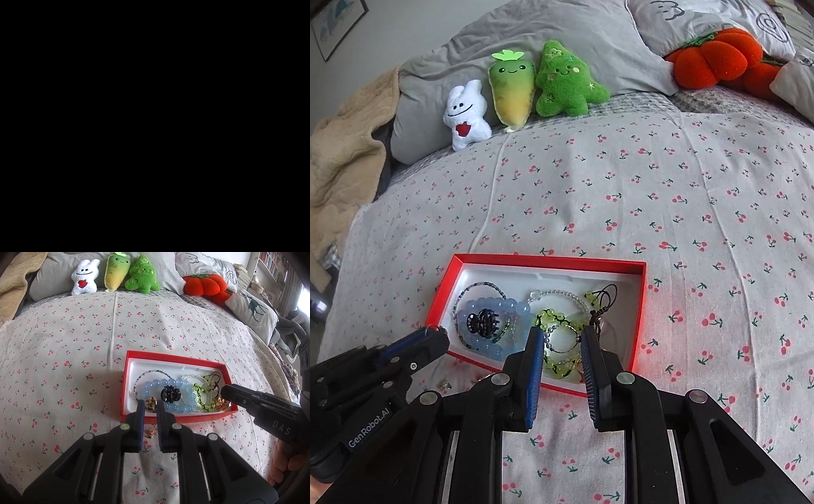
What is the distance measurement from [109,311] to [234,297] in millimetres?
783

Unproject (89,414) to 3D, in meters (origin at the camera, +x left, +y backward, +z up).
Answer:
(0.088, -0.152, -0.059)

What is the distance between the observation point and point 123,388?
136 millimetres

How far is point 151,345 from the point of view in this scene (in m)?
0.25

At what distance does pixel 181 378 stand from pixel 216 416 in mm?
84

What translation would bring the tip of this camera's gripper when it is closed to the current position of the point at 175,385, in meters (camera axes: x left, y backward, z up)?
(-0.037, -0.034, 0.019)

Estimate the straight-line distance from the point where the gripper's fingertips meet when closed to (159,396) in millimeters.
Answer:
27

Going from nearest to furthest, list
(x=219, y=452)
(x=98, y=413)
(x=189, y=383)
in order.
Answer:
(x=219, y=452), (x=98, y=413), (x=189, y=383)

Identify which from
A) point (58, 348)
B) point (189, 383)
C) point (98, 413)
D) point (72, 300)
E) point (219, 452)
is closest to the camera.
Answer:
point (219, 452)

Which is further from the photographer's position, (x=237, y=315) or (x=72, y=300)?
(x=237, y=315)

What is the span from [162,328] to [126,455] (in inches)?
10.95

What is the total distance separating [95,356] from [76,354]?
42 mm

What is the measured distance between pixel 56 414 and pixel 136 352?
159 millimetres

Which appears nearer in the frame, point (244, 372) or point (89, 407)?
point (89, 407)

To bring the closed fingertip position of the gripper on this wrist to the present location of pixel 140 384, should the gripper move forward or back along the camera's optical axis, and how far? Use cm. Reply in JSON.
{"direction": "forward", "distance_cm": 2.8}

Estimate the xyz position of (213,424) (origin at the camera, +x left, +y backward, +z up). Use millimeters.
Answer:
(-118, -183, -93)

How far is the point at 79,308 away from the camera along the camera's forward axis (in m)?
0.25

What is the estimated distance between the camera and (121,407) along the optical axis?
0.409ft

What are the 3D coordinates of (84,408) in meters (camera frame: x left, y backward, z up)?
(0.098, -0.153, -0.052)

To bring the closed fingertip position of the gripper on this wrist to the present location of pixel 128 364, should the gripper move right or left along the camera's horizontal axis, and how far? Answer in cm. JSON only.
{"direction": "left", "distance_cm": 3.0}

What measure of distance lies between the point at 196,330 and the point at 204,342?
0.150 feet

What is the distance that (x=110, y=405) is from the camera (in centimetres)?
17.0

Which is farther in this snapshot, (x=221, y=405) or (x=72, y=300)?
(x=72, y=300)

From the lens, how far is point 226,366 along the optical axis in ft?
0.91

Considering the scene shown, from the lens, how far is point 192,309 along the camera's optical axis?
1.235 feet

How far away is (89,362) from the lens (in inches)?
7.83

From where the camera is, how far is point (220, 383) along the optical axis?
0.614 feet
